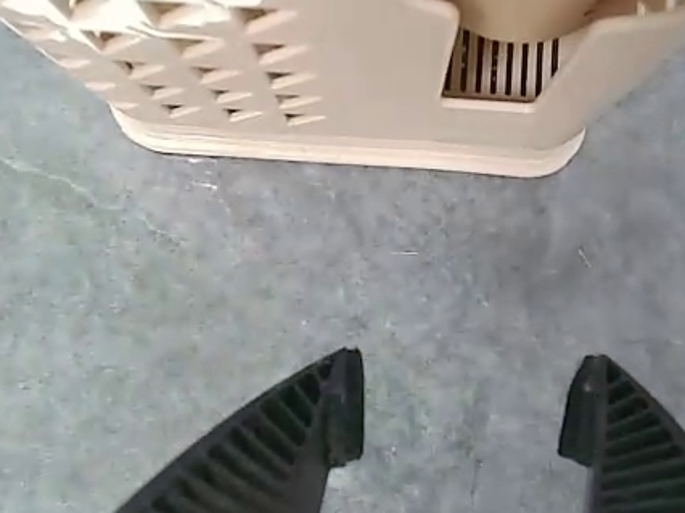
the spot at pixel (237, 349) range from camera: 0.22 m
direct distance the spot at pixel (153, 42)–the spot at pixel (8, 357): 0.12 m
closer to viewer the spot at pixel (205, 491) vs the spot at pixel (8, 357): The spot at pixel (205, 491)
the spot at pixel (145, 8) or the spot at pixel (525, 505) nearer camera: The spot at pixel (145, 8)
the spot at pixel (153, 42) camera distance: 0.15 m
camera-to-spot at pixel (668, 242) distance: 0.22 m
